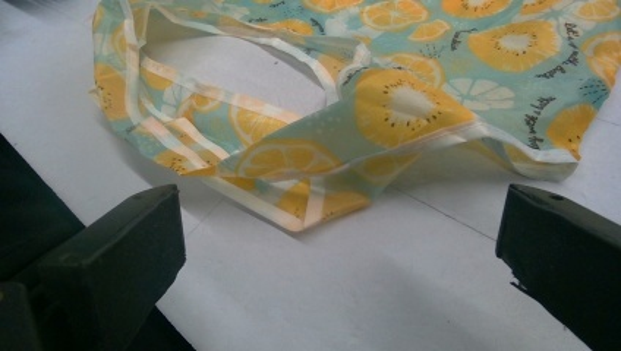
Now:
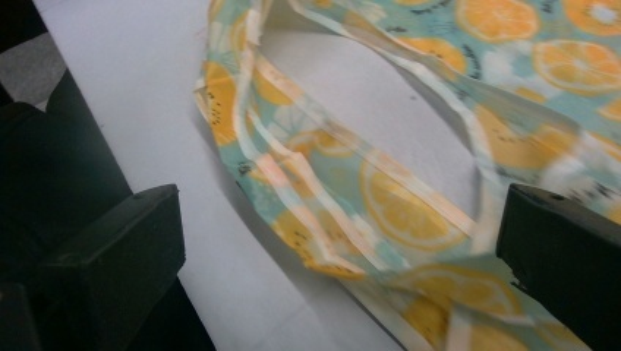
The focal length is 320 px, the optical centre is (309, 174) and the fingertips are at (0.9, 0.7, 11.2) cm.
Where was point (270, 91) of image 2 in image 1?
[155, 80]
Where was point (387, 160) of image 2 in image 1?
[245, 99]
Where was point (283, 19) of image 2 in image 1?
[168, 33]
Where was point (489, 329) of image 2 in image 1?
[337, 193]
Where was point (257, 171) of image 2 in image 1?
[141, 128]
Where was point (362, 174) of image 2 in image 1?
[231, 117]
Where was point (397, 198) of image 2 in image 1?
[257, 123]
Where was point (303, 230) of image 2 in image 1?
[180, 157]
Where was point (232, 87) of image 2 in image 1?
[121, 80]
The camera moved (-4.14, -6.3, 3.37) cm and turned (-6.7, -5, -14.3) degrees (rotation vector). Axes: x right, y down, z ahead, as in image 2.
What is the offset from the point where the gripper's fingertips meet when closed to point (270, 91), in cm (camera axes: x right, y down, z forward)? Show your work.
In image 1: (155, 80)
Lens distortion: small
Without the rotation = (155, 80) rotated by (6.7, 5, 14.3) degrees = (214, 9)
Shift in y = 9 - 91 = -82 px
Pixels from centre = 9 - 174 = -165 px
Depth = (focal length × move down - pixels from centre × move ahead) / shift = (320 × (-6.3) - (-165) × 3.37) / (-82) = (-2016 - (-556.05)) / (-82) = -1459.95 / (-82) = 17.8 cm
Right of the camera = (x - centre x) × depth / focal length = (270 - 309) × 17.8 / 320 = -2.2 cm
Down from the camera = (y - centre y) × depth / focal length = (91 - 174) × 17.8 / 320 = -4.6 cm
Offset = (right, down, depth) - fingertips = (-2.2, -4.6, 17.8) - (0.9, 0.7, 11.2) = (-3.1, -5.3, 6.6) cm
Between the fingers? no
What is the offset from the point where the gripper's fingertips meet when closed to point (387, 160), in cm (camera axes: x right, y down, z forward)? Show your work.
In image 1: (245, 99)
Lens distortion: small
Without the rotation = (245, 99) rotated by (6.7, 5, 14.3) degrees = (297, 49)
Shift in y = 49 - 160 = -111 px
Pixels from centre = 49 - 174 = -125 px
Depth = (focal length × move down - pixels from centre × move ahead) / shift = (320 × (-6.3) - (-125) × 3.37) / (-111) = (-2016 - (-421.25)) / (-111) = -1594.75 / (-111) = 14.4 cm
Right of the camera = (x - centre x) × depth / focal length = (387 - 309) × 14.4 / 320 = 3.5 cm
Down from the camera = (y - centre y) × depth / focal length = (160 - 174) × 14.4 / 320 = -0.6 cm
Offset = (right, down, depth) - fingertips = (3.5, -0.6, 14.4) - (0.9, 0.7, 11.2) = (2.6, -1.3, 3.2) cm
Between the fingers? no
